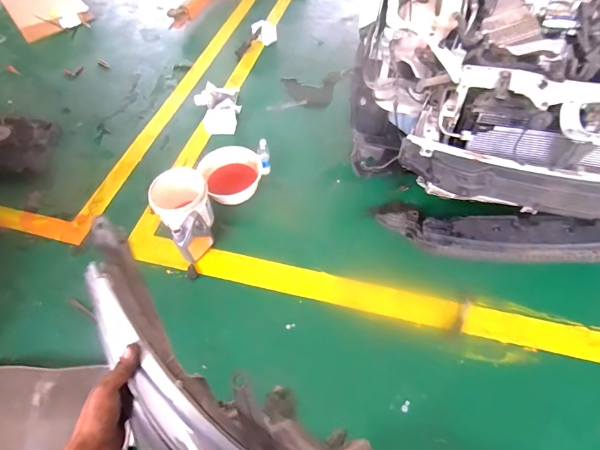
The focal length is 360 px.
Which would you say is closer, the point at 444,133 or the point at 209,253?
the point at 444,133

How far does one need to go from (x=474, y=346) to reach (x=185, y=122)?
1957mm

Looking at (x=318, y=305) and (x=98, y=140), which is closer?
(x=318, y=305)

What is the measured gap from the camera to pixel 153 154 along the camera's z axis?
2107mm

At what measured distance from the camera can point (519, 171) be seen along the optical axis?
1313 mm

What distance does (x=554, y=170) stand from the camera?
1.28 meters

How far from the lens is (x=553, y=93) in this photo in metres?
1.18

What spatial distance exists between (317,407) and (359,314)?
15.99 inches

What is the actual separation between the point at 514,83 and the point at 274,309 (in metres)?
1.22

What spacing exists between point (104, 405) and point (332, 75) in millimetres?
2321

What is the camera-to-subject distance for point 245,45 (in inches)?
103.56

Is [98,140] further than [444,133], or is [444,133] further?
[98,140]

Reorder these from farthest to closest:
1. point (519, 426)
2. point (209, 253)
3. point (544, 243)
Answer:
1. point (209, 253)
2. point (544, 243)
3. point (519, 426)

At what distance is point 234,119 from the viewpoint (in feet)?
7.38

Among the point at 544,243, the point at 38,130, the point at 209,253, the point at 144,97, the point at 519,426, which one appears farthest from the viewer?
the point at 144,97

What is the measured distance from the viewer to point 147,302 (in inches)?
19.38

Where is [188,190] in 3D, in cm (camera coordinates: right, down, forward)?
(-54.0, -16.5, 173.9)

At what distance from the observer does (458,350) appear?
143.3 cm

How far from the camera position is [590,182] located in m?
1.25

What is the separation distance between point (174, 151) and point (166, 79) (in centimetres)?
60.2

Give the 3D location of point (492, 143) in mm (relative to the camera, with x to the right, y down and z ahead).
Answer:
(700, -298, 1323)

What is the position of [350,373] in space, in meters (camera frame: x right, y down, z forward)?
(0.197, 0.589, 1.413)

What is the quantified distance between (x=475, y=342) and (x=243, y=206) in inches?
48.65
